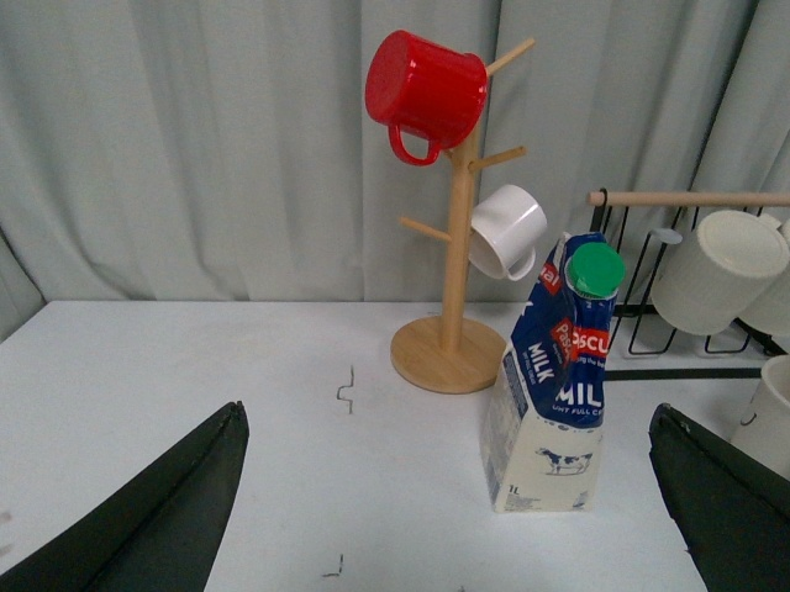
**In a camera frame with z pointing forward, is the z-offset from the green cap @ (596, 268) to the cup positive or negative? Format: JSON**
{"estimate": "positive"}

**Suppose the green cap @ (596, 268) is pushed on its right side, camera view. Does it slide toward the wooden mug tree? Format: JSON**
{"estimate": "yes"}

**Set down on a tray, which would leave more free space on it, the cup or the green cap @ (596, 268)? Format: JSON**
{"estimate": "the green cap"}

**Would you be wrong to say the milk carton @ (541, 434) is in neither the centre nor the right of the picture? Format: JSON**
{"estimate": "yes"}

**If this photo were mirrored by mistake, on which side of the wooden mug tree would the green cap @ (596, 268) appear, left or right? Format: JSON**
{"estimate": "left"}

**Does the green cap @ (596, 268) fall short of being as far from the camera as the cup? Format: JSON**
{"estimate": "yes"}

